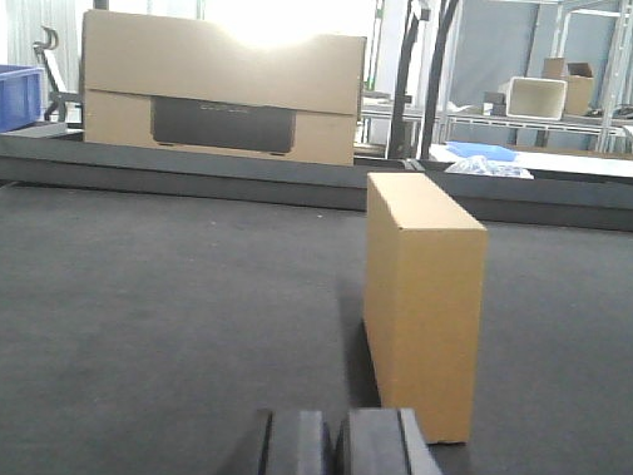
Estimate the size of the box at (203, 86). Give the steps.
True size ≈ 44.7 cm
Endpoints: (84, 75), (358, 102)
Size in pixels = sqrt((358 - 84)^2 + (102 - 75)^2) = 275 px
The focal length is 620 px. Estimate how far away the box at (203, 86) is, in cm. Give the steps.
Depth = focal length * true size / size in pixels = 620 * 44.7 / 275 = 100.8 cm
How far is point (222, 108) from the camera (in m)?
1.026
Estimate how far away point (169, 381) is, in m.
0.468
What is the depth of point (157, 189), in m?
1.043
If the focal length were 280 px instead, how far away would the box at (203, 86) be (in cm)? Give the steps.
Depth = focal length * true size / size in pixels = 280 * 44.7 / 275 = 45.5 cm
